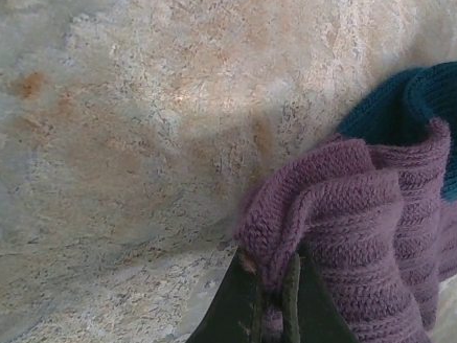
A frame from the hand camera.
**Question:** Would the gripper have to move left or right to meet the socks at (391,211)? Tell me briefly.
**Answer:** The lateral correction needed for the socks at (391,211) is to the right.

